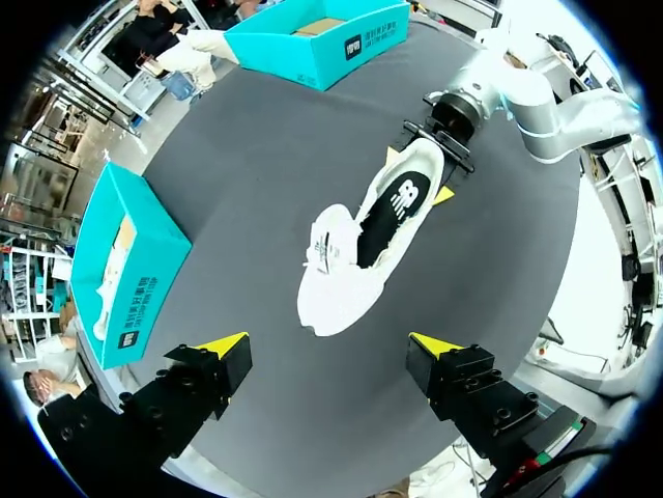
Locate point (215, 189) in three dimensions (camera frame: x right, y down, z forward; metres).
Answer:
(-0.215, -0.123, 0.362)

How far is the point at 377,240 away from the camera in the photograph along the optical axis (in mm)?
301

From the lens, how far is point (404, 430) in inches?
11.25

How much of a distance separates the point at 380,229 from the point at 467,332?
0.226m

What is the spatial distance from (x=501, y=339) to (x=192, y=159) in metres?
0.718

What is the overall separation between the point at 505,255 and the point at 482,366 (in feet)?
1.135

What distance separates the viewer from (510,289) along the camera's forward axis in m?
0.289

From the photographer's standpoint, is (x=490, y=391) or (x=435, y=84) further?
(x=435, y=84)

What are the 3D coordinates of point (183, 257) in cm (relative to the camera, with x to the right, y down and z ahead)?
(-27.8, 0.7, 35.0)

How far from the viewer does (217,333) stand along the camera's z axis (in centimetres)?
33.8

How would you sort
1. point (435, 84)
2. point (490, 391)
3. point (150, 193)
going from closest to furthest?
point (490, 391), point (435, 84), point (150, 193)

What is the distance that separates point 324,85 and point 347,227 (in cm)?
32.7

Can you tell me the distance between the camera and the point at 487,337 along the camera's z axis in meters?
0.286

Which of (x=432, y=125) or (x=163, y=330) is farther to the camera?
(x=163, y=330)

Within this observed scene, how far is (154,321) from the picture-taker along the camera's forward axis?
35.4 centimetres

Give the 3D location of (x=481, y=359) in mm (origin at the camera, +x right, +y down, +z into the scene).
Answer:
(58, 40, 62)

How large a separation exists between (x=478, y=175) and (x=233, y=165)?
1.492ft

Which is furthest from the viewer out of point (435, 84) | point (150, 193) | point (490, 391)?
point (150, 193)

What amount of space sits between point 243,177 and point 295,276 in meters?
0.202

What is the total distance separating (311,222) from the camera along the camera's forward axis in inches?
13.21

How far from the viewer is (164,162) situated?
0.392 metres

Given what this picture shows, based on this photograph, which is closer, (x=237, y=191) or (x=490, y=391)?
(x=490, y=391)

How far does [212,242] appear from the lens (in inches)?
13.87
